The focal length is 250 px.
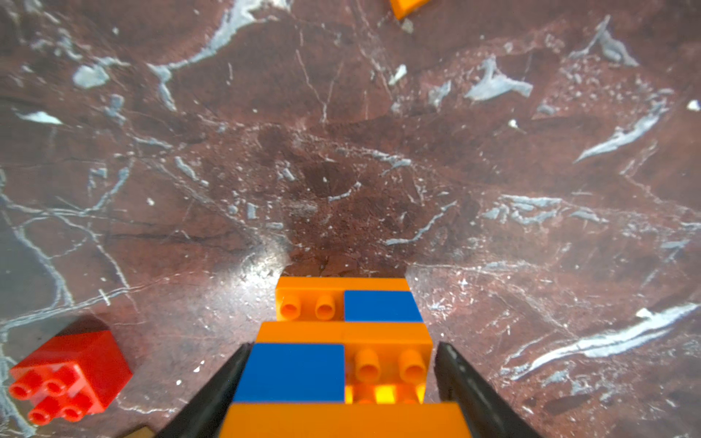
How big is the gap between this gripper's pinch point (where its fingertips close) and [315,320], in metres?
0.022

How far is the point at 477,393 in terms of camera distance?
0.068 meters

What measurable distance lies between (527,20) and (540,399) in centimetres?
19.6

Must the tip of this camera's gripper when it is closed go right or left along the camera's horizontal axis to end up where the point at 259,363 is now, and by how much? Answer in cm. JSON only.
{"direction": "left", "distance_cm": 2.8}

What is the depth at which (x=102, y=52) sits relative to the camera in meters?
0.091

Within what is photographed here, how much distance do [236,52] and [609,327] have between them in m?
0.227

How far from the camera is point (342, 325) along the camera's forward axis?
9.2cm

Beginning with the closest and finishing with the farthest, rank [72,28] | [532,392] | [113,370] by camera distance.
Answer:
[72,28]
[113,370]
[532,392]

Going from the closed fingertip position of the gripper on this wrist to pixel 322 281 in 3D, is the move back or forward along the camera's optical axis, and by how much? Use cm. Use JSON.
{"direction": "forward", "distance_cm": 2.2}

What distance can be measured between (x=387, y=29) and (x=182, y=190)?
105mm

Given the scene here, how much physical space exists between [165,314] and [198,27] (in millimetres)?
125

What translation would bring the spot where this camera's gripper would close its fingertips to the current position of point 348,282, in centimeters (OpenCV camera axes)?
(0.1, -2.1, 2.2)

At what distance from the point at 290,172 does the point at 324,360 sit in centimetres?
6.9

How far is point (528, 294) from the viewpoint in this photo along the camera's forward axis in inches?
5.11

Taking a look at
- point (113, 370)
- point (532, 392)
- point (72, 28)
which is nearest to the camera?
point (72, 28)

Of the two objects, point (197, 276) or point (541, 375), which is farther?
point (541, 375)

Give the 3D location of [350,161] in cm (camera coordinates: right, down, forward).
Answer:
(0.3, -2.2, 10.6)

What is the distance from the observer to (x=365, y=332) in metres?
0.090

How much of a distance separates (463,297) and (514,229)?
4.1cm

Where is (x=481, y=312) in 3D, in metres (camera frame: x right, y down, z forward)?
(0.074, 0.049, 0.133)

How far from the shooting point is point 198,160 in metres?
0.105

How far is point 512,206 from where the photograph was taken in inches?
4.50

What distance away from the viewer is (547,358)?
144 mm

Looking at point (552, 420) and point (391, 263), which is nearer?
point (391, 263)

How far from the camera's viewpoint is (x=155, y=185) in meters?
0.108

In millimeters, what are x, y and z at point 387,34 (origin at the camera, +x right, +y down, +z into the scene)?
(16, -63, 92)

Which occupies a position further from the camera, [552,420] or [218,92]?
[552,420]
